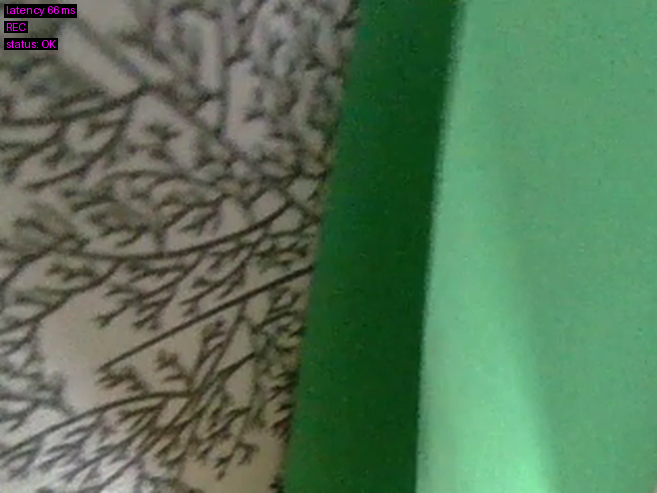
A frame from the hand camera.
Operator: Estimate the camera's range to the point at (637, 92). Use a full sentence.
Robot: The point at (637, 92) lies at roughly 10.3 centimeters from the camera.
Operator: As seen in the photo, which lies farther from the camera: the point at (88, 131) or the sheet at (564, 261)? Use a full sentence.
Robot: Of the two, the point at (88, 131) and the sheet at (564, 261), the farther is the sheet at (564, 261).
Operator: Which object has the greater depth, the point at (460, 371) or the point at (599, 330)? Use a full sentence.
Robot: Of the pair the point at (460, 371) and the point at (599, 330), the one farther out is the point at (599, 330).
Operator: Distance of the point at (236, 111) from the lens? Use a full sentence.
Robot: The point at (236, 111) appears at a camera distance of 6.8 centimeters.
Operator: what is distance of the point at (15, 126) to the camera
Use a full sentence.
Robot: From the viewpoint of this photo, the point at (15, 126) is 5.8 centimeters away.
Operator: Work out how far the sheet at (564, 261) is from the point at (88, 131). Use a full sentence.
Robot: As the crow flies, the sheet at (564, 261) to the point at (88, 131) is 6.3 centimeters.
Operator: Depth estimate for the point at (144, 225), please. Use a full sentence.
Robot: The z-distance from the camera to the point at (144, 225) is 6.6 centimeters.
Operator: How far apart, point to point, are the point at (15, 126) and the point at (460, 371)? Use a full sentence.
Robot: In the real scene, the point at (15, 126) and the point at (460, 371) are separated by 5.3 centimeters, point to point.
